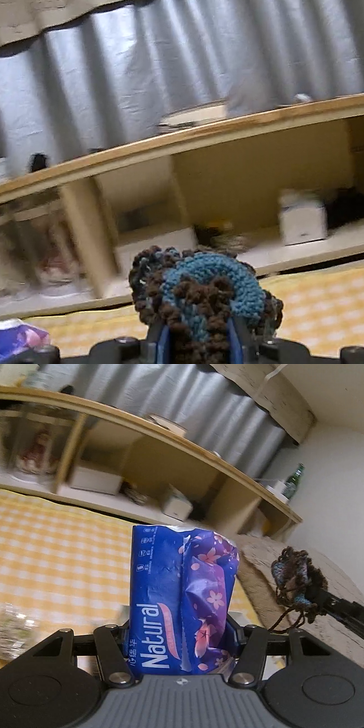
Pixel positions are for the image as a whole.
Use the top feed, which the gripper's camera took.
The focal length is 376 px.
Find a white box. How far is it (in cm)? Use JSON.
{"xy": [302, 217], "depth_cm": 77.1}
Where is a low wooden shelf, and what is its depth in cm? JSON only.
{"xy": [194, 134], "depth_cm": 65.0}
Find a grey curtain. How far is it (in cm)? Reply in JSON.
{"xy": [194, 48], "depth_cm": 90.1}
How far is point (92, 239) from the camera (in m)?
0.773
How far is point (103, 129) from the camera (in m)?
0.975
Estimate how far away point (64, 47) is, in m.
0.907
